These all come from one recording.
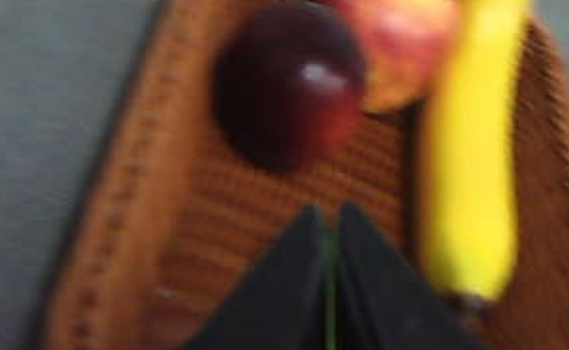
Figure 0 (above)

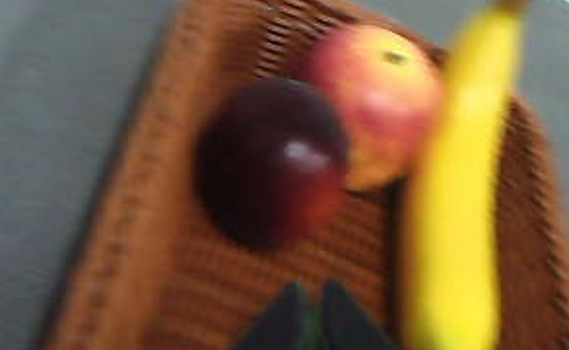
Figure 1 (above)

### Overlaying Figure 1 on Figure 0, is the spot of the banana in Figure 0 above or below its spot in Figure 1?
Above

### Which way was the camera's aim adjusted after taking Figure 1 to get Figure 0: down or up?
Down

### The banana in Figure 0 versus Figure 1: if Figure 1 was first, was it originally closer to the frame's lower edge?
Yes

